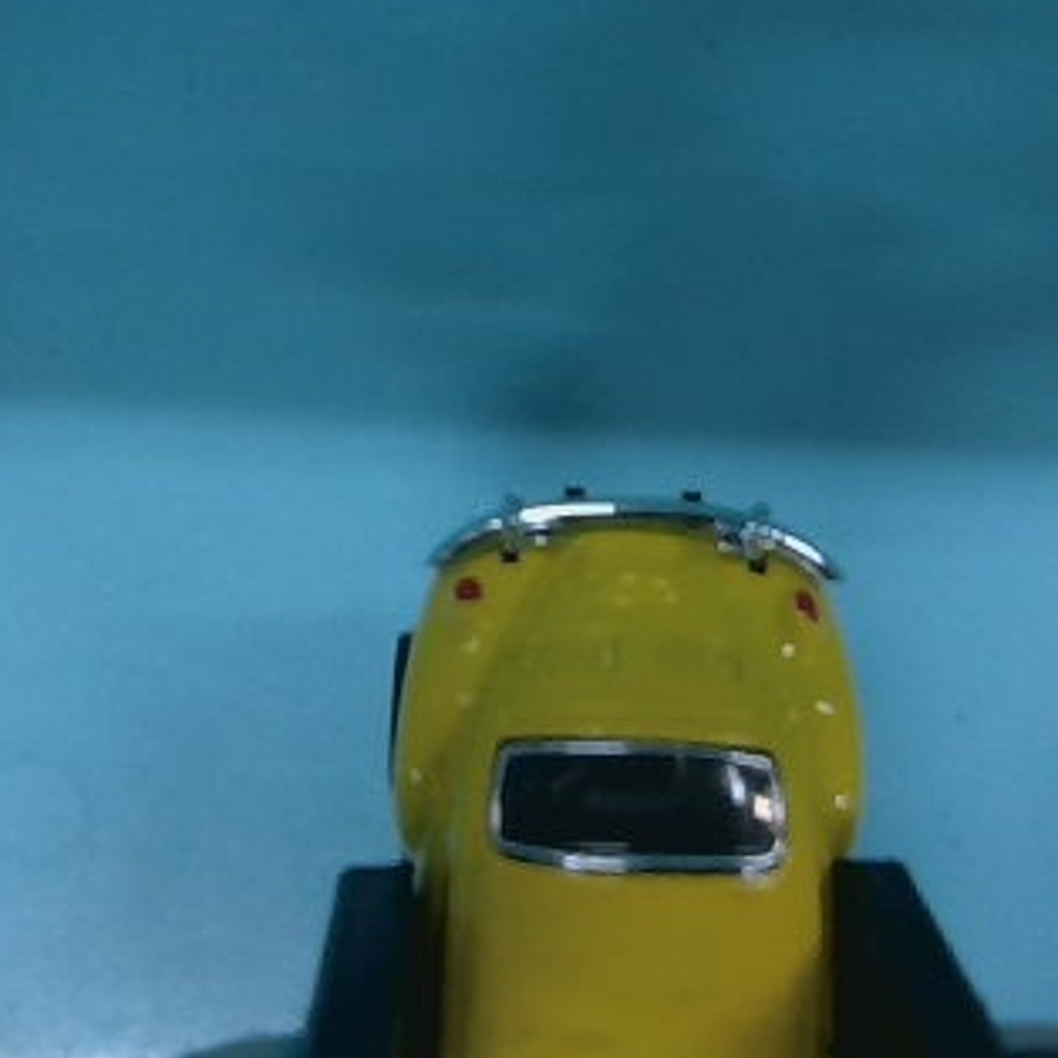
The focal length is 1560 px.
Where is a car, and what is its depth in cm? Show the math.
Location: (635, 850)
Edges: (406, 845), (850, 845)
Apparent size = 850 - 406 = 444 px
True size: about 4.2 cm
Depth = focal length * true size / apparent size = 1560 * 4.2 / 444 = 14.8 cm
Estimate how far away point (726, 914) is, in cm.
13.6
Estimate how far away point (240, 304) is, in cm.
18.7
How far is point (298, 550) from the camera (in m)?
0.19
